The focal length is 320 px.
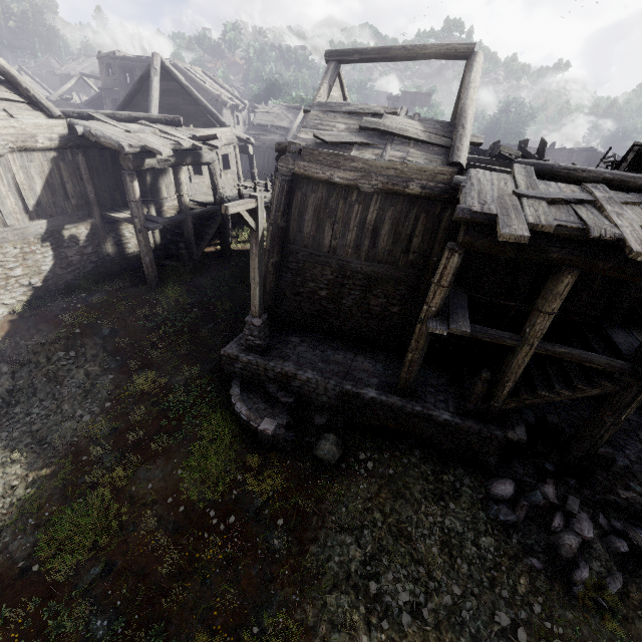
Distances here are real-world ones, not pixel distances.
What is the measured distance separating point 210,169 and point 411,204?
10.2 meters

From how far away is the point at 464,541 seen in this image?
7.59 meters

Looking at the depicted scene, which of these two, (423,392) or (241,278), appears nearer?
(423,392)

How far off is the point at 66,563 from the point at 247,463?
4.05m

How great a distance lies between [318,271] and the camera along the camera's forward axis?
10.7 metres

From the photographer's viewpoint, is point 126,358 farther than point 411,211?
Yes

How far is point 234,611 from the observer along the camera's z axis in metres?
6.45

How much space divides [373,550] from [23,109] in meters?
16.3

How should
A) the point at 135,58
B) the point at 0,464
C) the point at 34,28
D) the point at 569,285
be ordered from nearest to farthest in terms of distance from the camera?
the point at 569,285, the point at 0,464, the point at 135,58, the point at 34,28

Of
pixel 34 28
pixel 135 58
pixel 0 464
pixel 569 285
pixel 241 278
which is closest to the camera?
pixel 569 285

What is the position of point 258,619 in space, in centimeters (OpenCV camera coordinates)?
(-125, 593, 638)

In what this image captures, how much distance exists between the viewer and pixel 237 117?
36.1 meters

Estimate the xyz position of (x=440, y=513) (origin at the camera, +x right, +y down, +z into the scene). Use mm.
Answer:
(2987, 4787, 8000)

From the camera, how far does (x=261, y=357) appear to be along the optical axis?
10.1 meters

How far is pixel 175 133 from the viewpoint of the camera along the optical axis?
42.3 feet

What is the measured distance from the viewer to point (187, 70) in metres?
31.6

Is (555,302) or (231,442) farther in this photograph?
(231,442)

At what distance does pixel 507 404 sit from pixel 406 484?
3.36m

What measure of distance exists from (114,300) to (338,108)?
10.3 m

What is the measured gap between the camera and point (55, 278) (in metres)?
11.6

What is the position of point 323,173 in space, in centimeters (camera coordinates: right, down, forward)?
(7, -422, 916)

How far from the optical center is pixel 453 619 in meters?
6.55

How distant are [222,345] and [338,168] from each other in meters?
7.37
